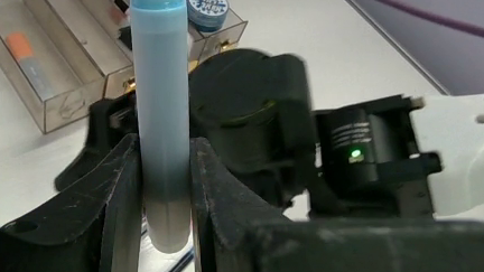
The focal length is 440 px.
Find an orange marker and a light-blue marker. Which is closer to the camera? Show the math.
Orange marker: pixel (18, 44), depth ≈ 55.5 cm
Light-blue marker: pixel (157, 8), depth ≈ 10.6 cm
Compare the depths: 10.6 < 55.5
Closer: light-blue marker
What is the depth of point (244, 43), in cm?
69.5
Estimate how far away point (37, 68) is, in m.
0.54
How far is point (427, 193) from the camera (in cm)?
25.7
